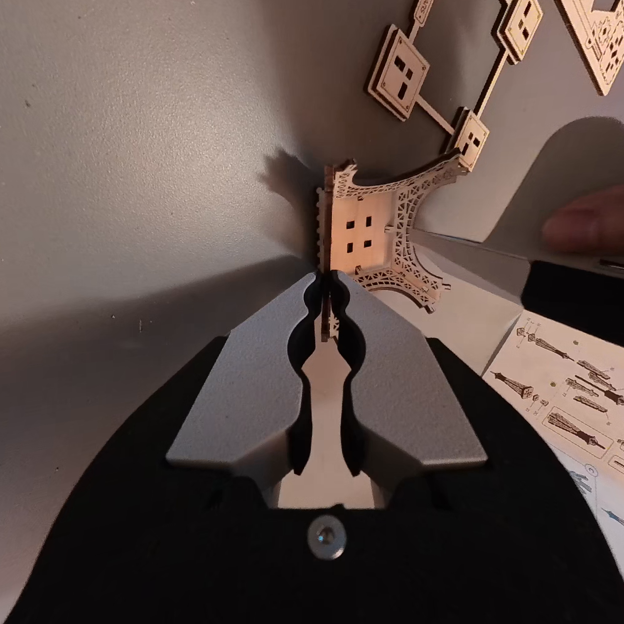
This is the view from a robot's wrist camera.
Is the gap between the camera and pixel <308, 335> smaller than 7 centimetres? Nope
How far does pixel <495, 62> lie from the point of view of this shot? 16.1 centimetres
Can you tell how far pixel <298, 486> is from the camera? 21.6 centimetres
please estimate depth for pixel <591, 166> 9.7 centimetres
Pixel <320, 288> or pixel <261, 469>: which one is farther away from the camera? Pixel <320, 288>
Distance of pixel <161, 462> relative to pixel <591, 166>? 13.8 centimetres
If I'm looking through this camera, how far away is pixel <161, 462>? 6.6 centimetres
